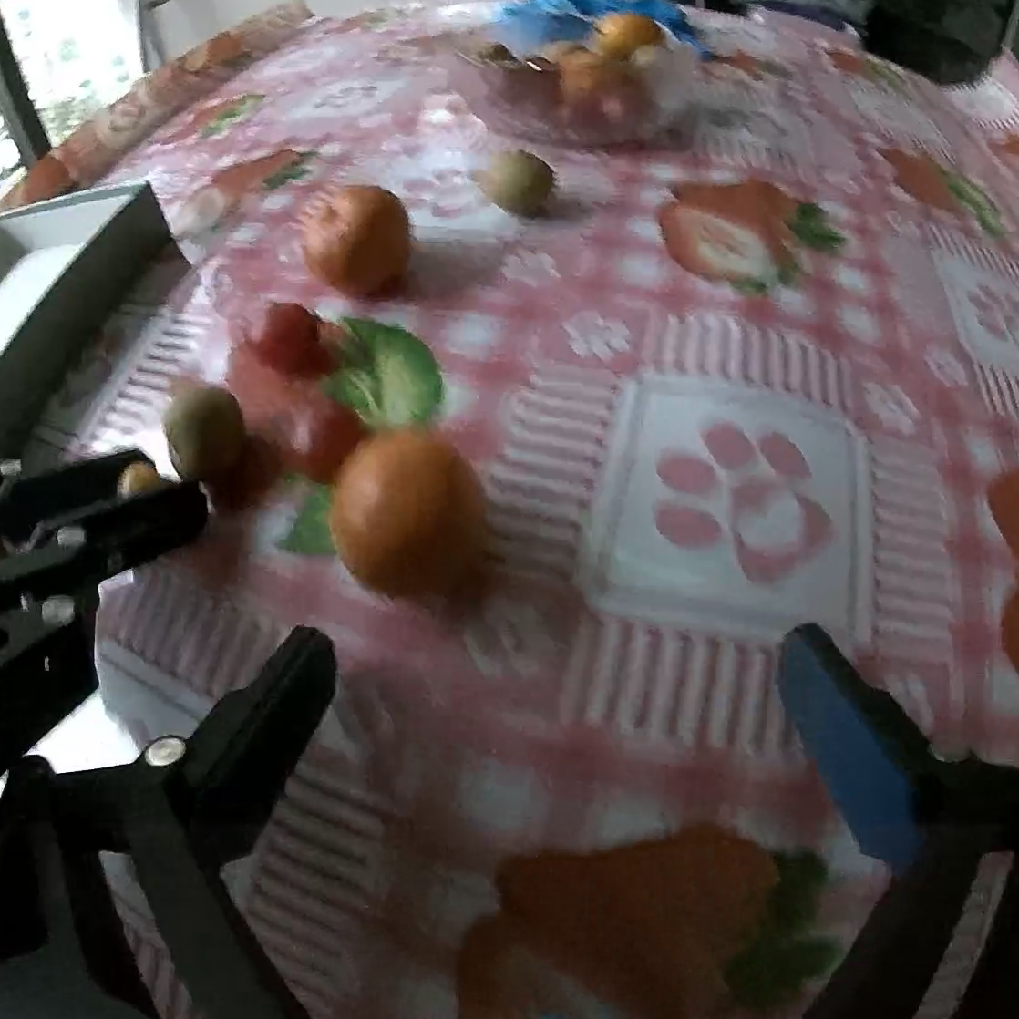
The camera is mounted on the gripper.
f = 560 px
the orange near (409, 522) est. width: 3.2 centimetres
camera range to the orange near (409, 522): 10.6 centimetres
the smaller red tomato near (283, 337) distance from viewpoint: 15.0 centimetres
